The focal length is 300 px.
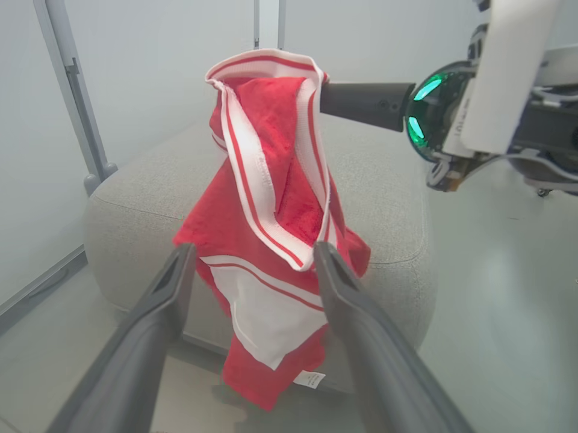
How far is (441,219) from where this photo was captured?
3.434ft

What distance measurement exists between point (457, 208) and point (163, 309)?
1.234 metres

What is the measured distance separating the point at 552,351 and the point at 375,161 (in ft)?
1.916

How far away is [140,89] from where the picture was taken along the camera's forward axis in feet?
2.745

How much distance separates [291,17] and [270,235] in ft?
4.909

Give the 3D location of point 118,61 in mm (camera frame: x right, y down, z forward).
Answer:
(-448, -411, 737)

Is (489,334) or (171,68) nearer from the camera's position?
(489,334)

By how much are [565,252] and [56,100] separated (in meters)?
1.458

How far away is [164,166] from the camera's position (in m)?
0.481

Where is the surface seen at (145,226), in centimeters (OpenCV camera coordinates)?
(-20.9, 1.4, 41.0)

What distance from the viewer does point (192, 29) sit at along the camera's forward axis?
3.283 feet

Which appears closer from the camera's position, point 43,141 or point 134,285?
point 134,285

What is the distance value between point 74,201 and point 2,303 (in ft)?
0.902

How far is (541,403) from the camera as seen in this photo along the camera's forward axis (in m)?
0.544

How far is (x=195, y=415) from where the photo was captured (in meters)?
0.483

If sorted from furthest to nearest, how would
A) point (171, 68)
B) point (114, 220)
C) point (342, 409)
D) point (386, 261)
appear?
point (171, 68) → point (342, 409) → point (114, 220) → point (386, 261)

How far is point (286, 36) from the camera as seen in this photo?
1.385 m

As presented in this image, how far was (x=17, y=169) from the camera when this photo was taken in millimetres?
540

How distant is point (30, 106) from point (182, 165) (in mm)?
385

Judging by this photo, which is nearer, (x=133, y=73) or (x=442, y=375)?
(x=442, y=375)

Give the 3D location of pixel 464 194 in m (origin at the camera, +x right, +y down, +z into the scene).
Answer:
(0.692, -0.085, 1.217)

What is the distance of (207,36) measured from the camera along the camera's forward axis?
110.6cm

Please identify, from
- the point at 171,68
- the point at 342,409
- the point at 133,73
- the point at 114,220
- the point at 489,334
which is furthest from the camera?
the point at 171,68
